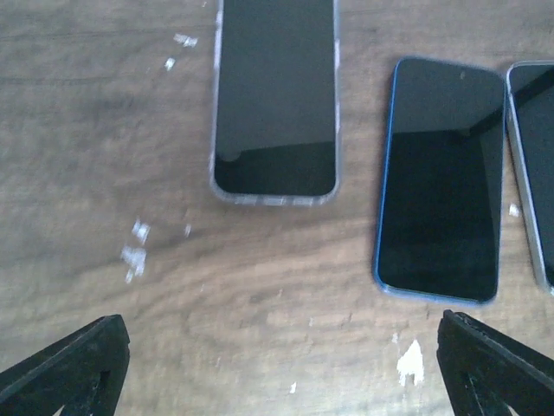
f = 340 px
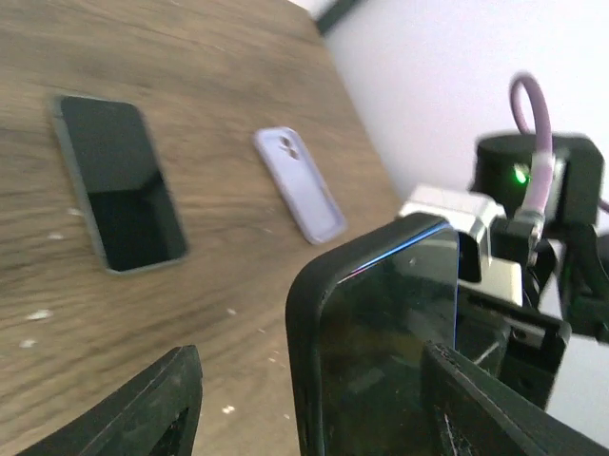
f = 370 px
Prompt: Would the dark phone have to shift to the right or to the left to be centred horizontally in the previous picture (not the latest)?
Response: left

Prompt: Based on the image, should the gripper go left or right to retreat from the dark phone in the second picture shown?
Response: right

